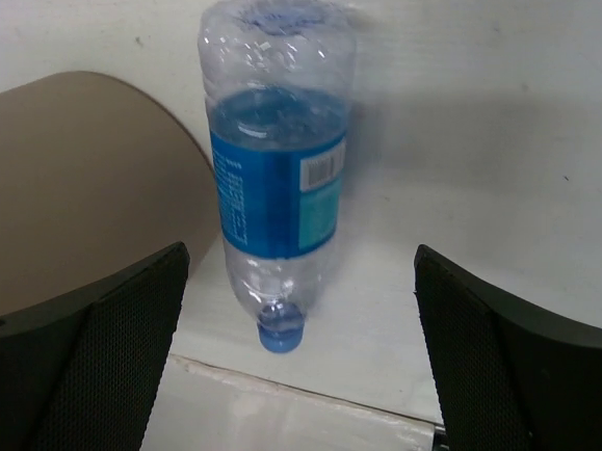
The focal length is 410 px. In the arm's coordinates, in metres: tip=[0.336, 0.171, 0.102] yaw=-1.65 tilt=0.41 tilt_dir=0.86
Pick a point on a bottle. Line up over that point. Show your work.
Bottle: at (277, 55)
Where the gripper would land: (343, 176)
Offset right in the picture: about -0.027 m
Offset up in the picture: about 0.054 m
Picture right, in the arm's axes = (cos(yaw), sin(yaw)) = (cos(-1.65), sin(-1.65)) = (-0.079, -0.997)
Picture up, in the arm's axes = (-sin(yaw), cos(yaw)) = (0.997, -0.079)
Move = offset right * picture right + offset up * picture up = -0.027 * (-0.079, -0.997) + 0.054 * (0.997, -0.079) = (0.056, 0.023) m
New position = tip + move = (0.336, 0.171) + (0.056, 0.023) = (0.392, 0.194) m
Length of the move = sqrt(0.056^2 + 0.023^2) = 0.061 m
Already lined up (within 0.02 m)? 0.061 >= 0.02, so no
